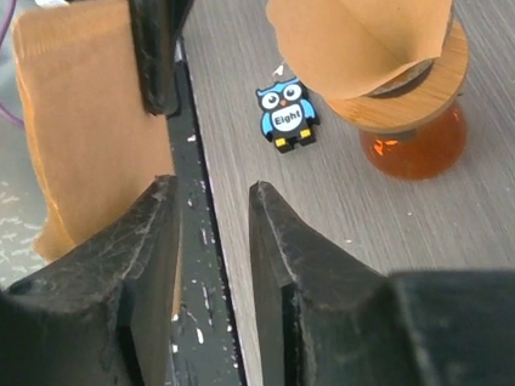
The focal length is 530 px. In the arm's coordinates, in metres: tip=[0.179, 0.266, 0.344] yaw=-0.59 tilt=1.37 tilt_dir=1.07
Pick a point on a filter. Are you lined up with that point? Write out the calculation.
Filter: pixel (80, 102)
Where the gripper would land if it went straight down: (370, 322)
Offset right in the picture ≈ -0.009 m
Offset up in the picture ≈ 0.004 m
Picture right, in the arm's axes = (cos(yaw), sin(yaw)) = (cos(-0.59), sin(-0.59)) = (0.831, -0.556)
Picture up, in the arm's axes = (-sin(yaw), cos(yaw)) = (0.556, 0.831)
Move = offset right × picture right + offset up × picture up = -0.009 × (0.831, -0.556) + 0.004 × (0.556, 0.831) = (-0.005, 0.008) m
Target = tip + move = (0.179, 0.266) + (-0.005, 0.008) = (0.174, 0.274) m
Length of the move = √((-0.005)² + 0.008²) = 0.009 m
Lined up (within 0.02 m)? 0.009 < 0.02, so yes
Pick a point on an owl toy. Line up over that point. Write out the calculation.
Owl toy: pixel (286, 114)
Where the gripper would land if it went straight down: (370, 322)
Offset right in the picture ≈ -0.054 m
Offset up in the picture ≈ 0.190 m
Picture right, in the arm's axes = (cos(yaw), sin(yaw)) = (cos(-0.59), sin(-0.59)) = (0.831, -0.556)
Picture up, in the arm's axes = (-sin(yaw), cos(yaw)) = (0.556, 0.831)
Move = offset right × picture right + offset up × picture up = -0.054 × (0.831, -0.556) + 0.190 × (0.556, 0.831) = (0.061, 0.188) m
Target = tip + move = (0.179, 0.266) + (0.061, 0.188) = (0.240, 0.454) m
Length of the move = √(0.061² + 0.188²) = 0.198 m
Lined up to begin with (within 0.02 m)? 0.198 ≥ 0.02, so no
